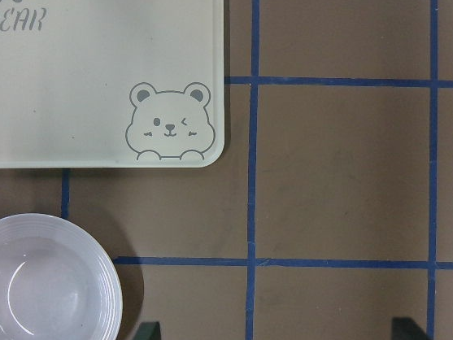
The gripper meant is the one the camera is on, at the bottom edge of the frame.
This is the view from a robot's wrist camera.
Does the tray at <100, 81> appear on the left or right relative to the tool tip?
left
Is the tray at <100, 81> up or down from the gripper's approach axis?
up
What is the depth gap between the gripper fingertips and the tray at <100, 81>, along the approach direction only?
357 mm
